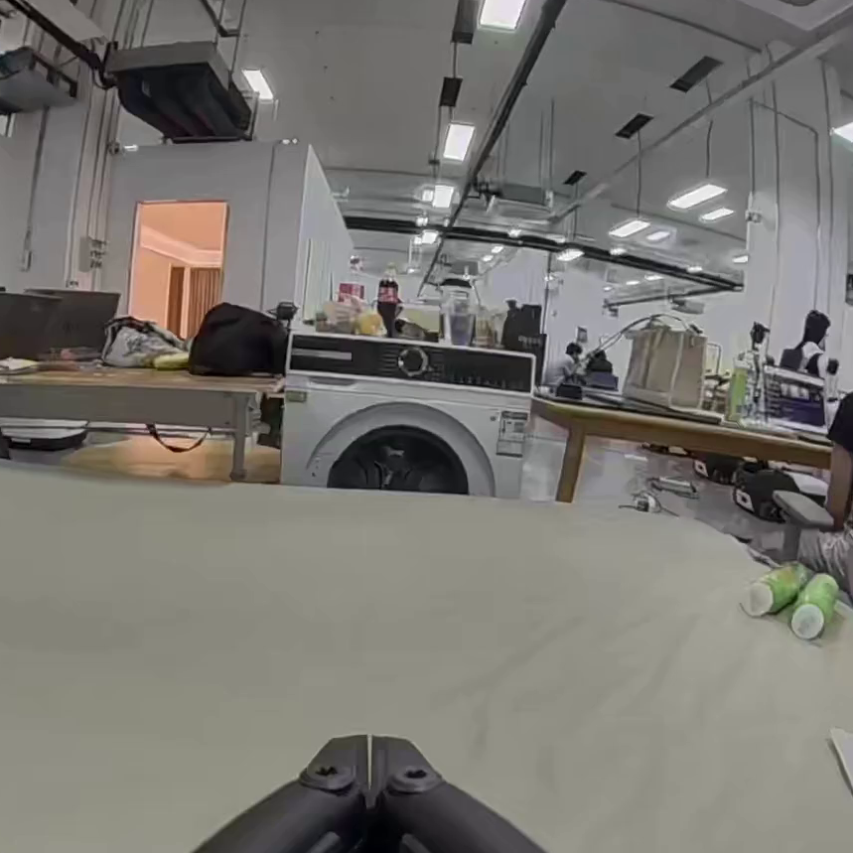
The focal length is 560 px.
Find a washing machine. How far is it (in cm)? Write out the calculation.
Position in the image: (382, 413)
Edges: (284, 407), (528, 422)
Apparent size = sqrt((528 - 284)^2 + (422 - 407)^2) = 244 px
Actual size: about 57.8 cm
Depth = focal length * actual size / apparent size = 560 * 57.8 / 244 = 132.7 cm
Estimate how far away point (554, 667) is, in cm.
45.2
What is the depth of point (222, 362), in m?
1.220
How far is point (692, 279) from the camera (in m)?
6.658
